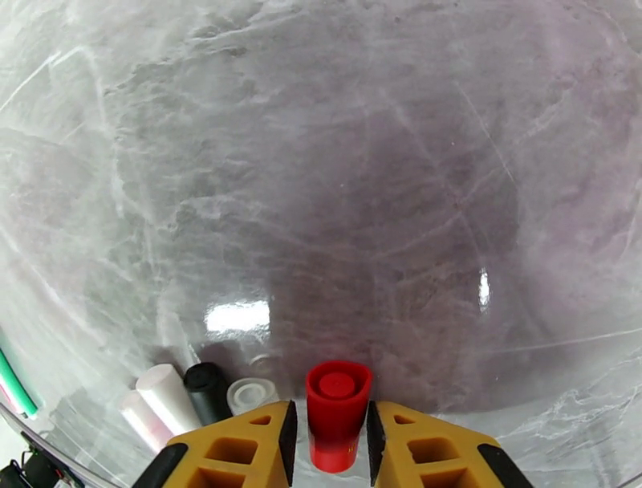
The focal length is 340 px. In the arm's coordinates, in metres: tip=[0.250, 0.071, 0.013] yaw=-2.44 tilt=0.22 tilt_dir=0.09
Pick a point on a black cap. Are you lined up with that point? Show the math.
Black cap: pixel (207, 389)
Where the gripper would land: (338, 414)
Offset right in the picture: about -0.038 m
Offset up in the picture: about 0.007 m
Picture right, in the arm's axes = (cos(yaw), sin(yaw)) = (cos(-2.44), sin(-2.44)) = (-0.764, -0.645)
Picture up, in the arm's axes = (-sin(yaw), cos(yaw)) = (0.645, -0.764)
Move = offset right * picture right + offset up * picture up = -0.038 * (-0.764, -0.645) + 0.007 * (0.645, -0.764) = (0.034, 0.019) m
Target = tip + move = (0.250, 0.071) + (0.034, 0.019) = (0.284, 0.090) m
Length of the move = sqrt(0.034^2 + 0.019^2) = 0.039 m
Lined up (within 0.02 m)? 0.039 >= 0.02, so no
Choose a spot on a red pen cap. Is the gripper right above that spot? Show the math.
Red pen cap: pixel (336, 410)
Where the gripper would land: (338, 414)
Offset right in the picture: about 0.000 m
Offset up in the picture: about 0.011 m
Picture right, in the arm's axes = (cos(yaw), sin(yaw)) = (cos(-2.44), sin(-2.44)) = (-0.764, -0.645)
Picture up, in the arm's axes = (-sin(yaw), cos(yaw)) = (0.645, -0.764)
Move = offset right * picture right + offset up * picture up = 0.000 * (-0.764, -0.645) + 0.011 * (0.645, -0.764) = (0.007, -0.008) m
Target = tip + move = (0.250, 0.071) + (0.007, -0.008) = (0.257, 0.063) m
Length of the move = sqrt(0.007^2 + (-0.008)^2) = 0.011 m
Lined up (within 0.02 m)? 0.011 < 0.02, so yes
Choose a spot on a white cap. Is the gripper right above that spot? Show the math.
White cap: pixel (165, 389)
Where the gripper would land: (338, 414)
Offset right in the picture: about -0.058 m
Offset up in the picture: about -0.001 m
Picture right, in the arm's axes = (cos(yaw), sin(yaw)) = (cos(-2.44), sin(-2.44)) = (-0.764, -0.645)
Picture up, in the arm's axes = (-sin(yaw), cos(yaw)) = (0.645, -0.764)
Move = offset right * picture right + offset up * picture up = -0.058 * (-0.764, -0.645) + (-0.001) * (0.645, -0.764) = (0.044, 0.038) m
Target = tip + move = (0.250, 0.071) + (0.044, 0.038) = (0.294, 0.109) m
Length of the move = sqrt(0.044^2 + 0.038^2) = 0.058 m
Lined up (within 0.02 m)? 0.058 >= 0.02, so no
